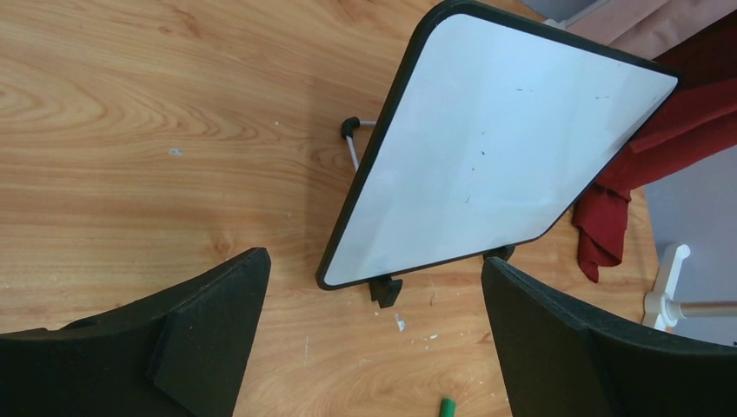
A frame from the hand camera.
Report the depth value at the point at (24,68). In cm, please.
22.4 cm.

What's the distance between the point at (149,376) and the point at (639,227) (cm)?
80.8 cm.

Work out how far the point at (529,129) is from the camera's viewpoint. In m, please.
0.256 m.

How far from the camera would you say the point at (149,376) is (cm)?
7.2 cm.

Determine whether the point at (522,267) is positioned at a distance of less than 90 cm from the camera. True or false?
True.

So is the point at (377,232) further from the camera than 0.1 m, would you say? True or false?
True.

